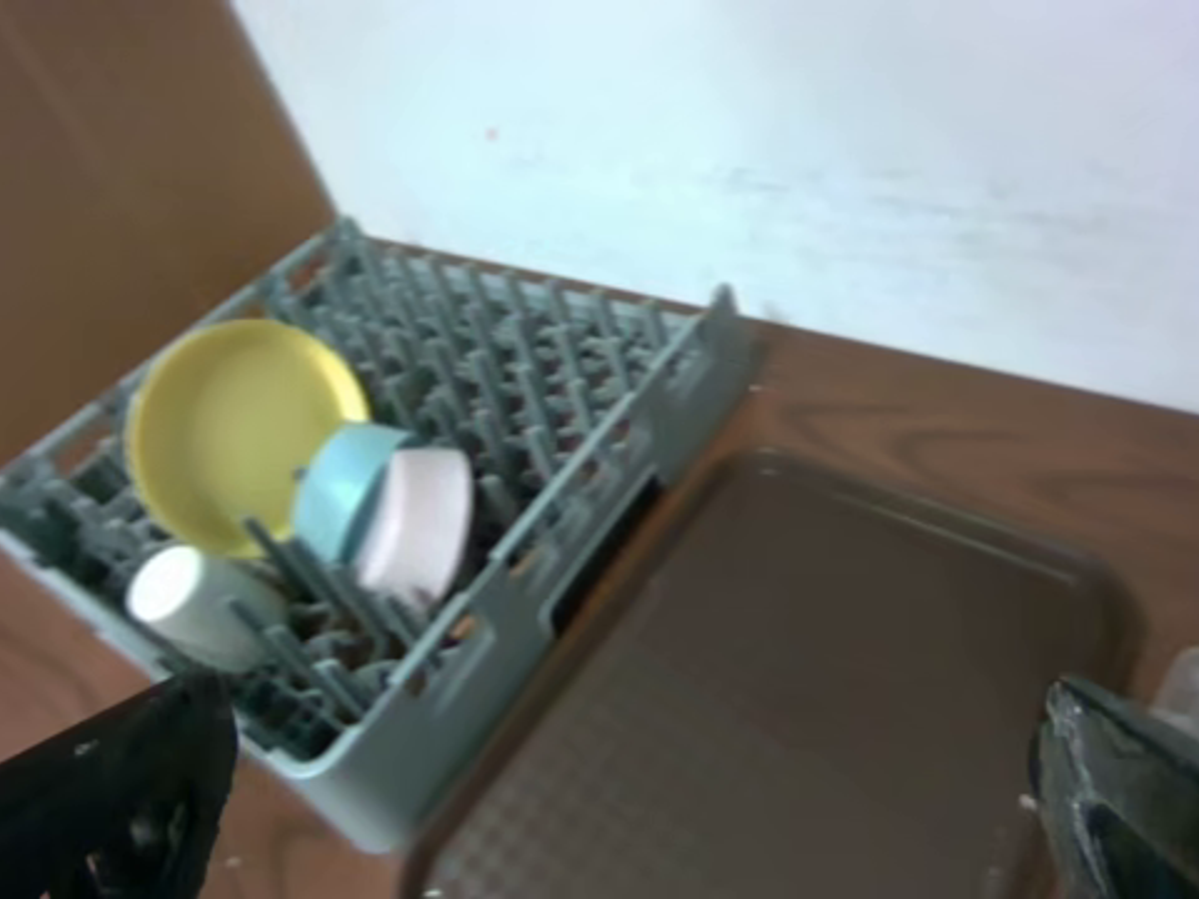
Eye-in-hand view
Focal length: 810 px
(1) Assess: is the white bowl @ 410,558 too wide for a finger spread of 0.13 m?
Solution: no
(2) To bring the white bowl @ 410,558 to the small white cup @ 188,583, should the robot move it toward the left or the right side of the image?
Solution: left
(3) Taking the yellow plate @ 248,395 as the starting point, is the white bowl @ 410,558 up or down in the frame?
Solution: down
